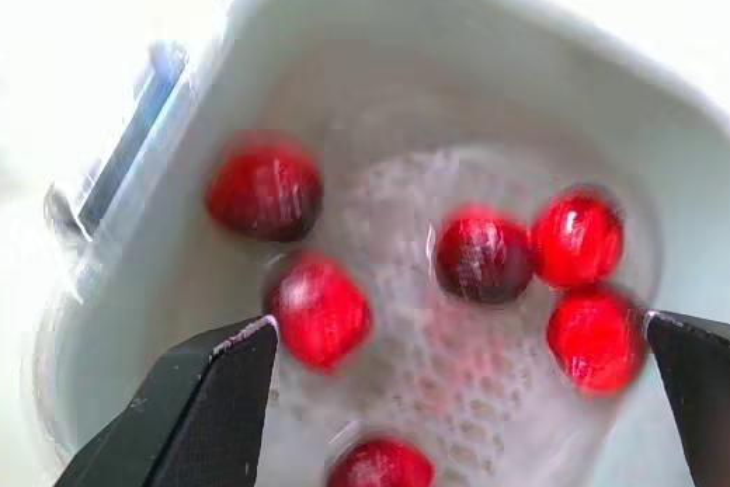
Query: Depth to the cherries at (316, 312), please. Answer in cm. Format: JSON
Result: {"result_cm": 15.0}
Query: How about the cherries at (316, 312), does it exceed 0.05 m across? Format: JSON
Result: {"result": false}
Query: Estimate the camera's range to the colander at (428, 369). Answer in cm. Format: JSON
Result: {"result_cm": 17.4}
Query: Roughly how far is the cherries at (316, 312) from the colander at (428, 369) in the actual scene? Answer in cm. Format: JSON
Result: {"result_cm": 4.4}
